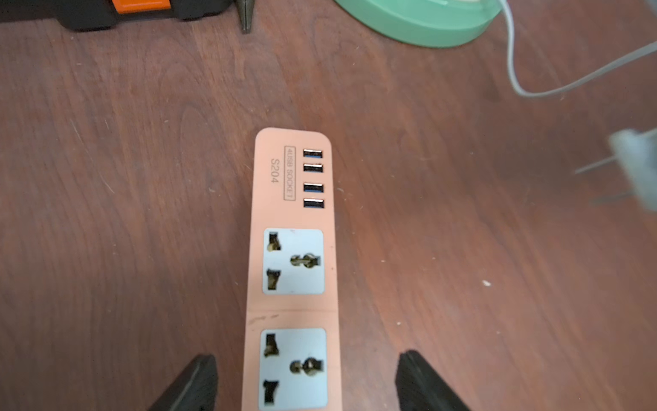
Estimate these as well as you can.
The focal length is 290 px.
The estimated depth of the point at 450,182 from the camera is 22.8cm.
Measured from the camera, the point at 168,333 is 15.5cm away.
The point at 548,19 lies at roughly 32.8cm from the camera.
Of the point at 31,38 and the point at 588,250, the one in front from the camera's view is the point at 31,38.
The point at 588,250 lies at a distance from the point at 422,349 of about 16.7cm.
The distance of the point at 450,182 from the point at 168,333 is about 21.3cm.
The camera's distance to the point at 422,349 comes out to 18.8cm.
